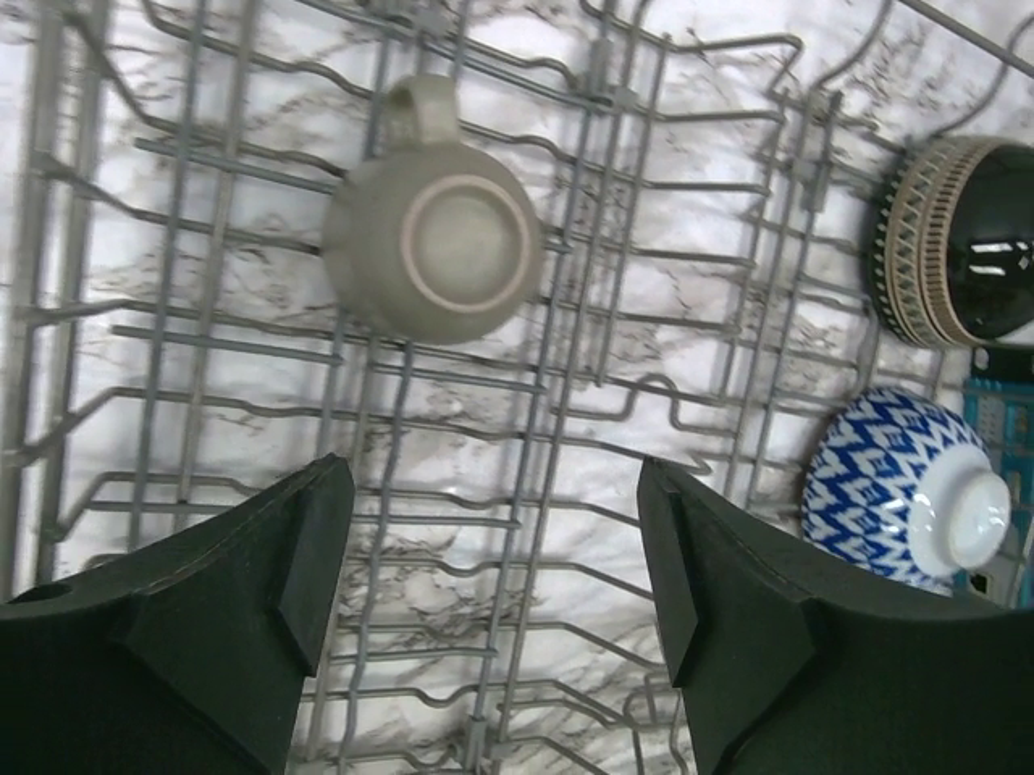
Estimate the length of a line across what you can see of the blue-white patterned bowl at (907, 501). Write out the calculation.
Real size ≈ 9.5 cm
Edges: (819, 450), (1003, 532)
Size in the image = √((1003 − 819)² + (532 − 450)²) = 201 px
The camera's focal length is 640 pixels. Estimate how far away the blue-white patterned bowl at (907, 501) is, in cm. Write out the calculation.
Distance = focal length × real size / size in the image = 640 × 9.5 / 201 = 30.2 cm
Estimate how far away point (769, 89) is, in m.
0.295
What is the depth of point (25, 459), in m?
0.129
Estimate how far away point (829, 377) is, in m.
0.342
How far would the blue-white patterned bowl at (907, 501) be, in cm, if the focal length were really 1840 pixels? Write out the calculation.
Distance = focal length × real size / size in the image = 1840 × 9.5 / 201 = 87.0 cm
